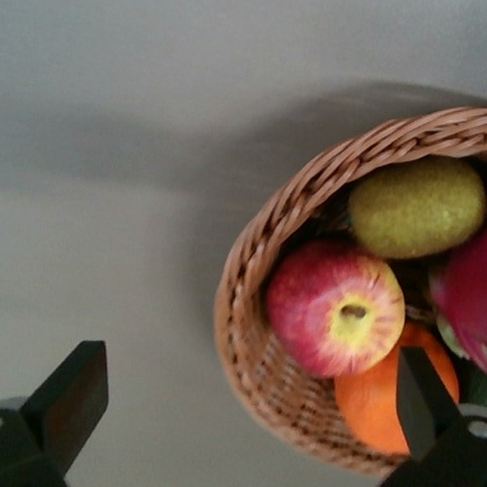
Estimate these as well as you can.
In the picture, is moving to the apple from the centre a move towards or away from the left edge?
away from
Suppose a half-photo thumbnail must exclude the apple. Which half, left or right, should it show?
left
